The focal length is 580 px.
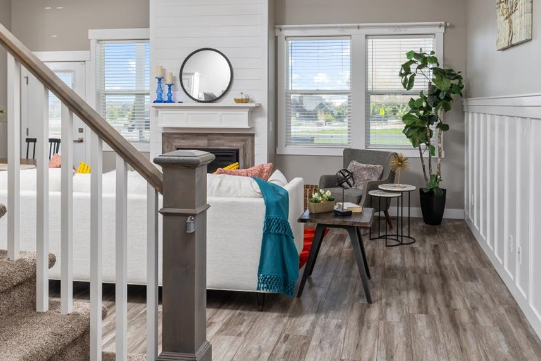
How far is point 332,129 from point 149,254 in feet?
17.7

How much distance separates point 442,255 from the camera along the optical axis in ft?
16.4

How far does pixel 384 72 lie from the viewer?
6.93m

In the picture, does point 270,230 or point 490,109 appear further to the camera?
point 490,109

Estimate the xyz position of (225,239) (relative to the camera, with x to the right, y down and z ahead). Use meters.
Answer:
(-0.28, 0.37, 3.62)

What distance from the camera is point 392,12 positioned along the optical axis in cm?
679

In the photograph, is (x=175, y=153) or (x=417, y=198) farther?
(x=417, y=198)

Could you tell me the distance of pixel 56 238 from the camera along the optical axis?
11.1ft

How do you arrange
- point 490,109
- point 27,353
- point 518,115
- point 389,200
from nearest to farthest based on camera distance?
point 27,353 < point 518,115 < point 490,109 < point 389,200

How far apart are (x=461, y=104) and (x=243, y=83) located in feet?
8.43

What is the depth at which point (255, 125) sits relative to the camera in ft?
22.5

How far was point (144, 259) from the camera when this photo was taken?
3.66m

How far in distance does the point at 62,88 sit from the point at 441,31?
18.3 ft

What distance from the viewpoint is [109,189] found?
3778mm

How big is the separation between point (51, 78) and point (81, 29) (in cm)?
608

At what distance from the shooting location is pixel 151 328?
76.0 inches

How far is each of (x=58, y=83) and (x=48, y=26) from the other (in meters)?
6.34

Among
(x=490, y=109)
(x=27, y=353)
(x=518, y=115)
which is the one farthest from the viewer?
(x=490, y=109)

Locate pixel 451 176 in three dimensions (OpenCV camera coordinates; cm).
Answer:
(215, -5, 675)

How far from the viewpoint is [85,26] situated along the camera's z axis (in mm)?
7578

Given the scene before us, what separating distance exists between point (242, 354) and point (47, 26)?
6.20 metres

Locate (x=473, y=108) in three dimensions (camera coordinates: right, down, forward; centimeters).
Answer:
(206, -73, 576)
